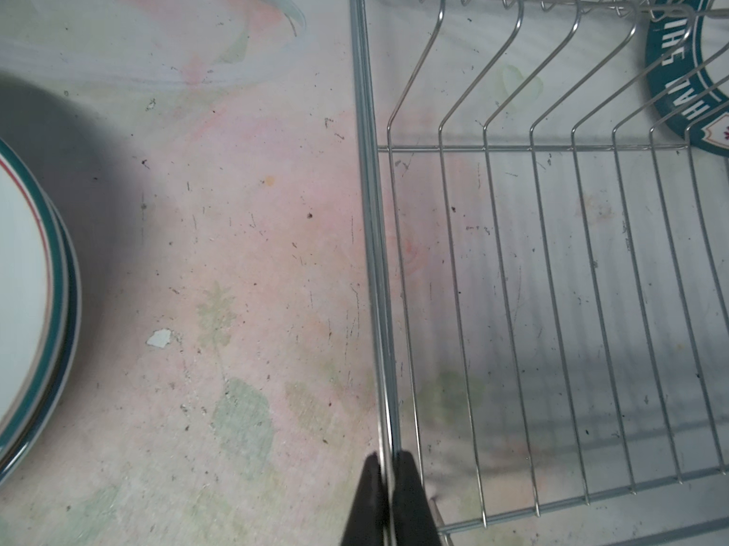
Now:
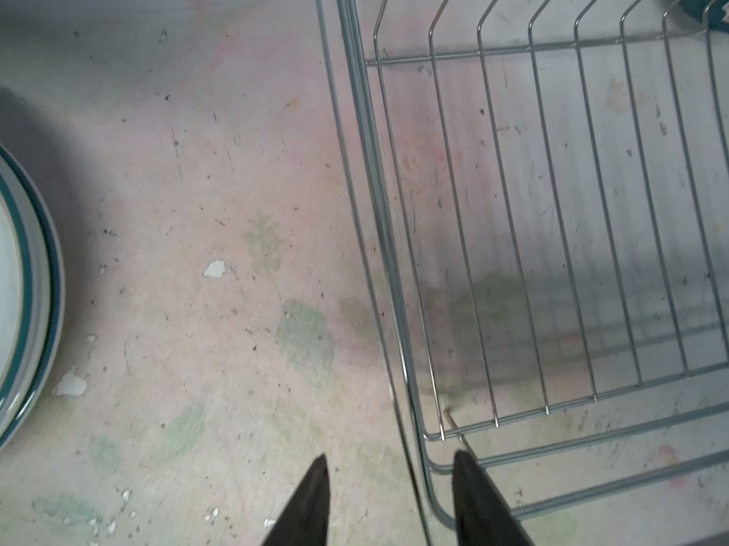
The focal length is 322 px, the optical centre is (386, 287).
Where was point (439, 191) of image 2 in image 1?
[403, 282]
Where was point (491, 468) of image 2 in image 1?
out of view
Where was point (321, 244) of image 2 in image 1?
[275, 323]
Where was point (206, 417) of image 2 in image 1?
[119, 503]
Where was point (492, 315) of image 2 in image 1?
[444, 417]
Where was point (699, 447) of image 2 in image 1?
out of view
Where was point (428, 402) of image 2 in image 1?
hidden
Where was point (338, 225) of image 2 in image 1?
[295, 306]
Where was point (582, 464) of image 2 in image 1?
out of view
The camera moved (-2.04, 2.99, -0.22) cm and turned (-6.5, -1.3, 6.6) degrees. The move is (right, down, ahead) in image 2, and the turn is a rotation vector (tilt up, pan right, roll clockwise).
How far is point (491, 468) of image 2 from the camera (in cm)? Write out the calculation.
Match in image 1: out of view, so can't triangulate
Depth ≈ 19.7 cm
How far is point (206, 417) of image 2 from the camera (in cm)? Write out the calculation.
Match in image 1: (119, 503)
Lens distortion: small, but non-square pixels can throw off triangulation
Depth ≈ 18.1 cm
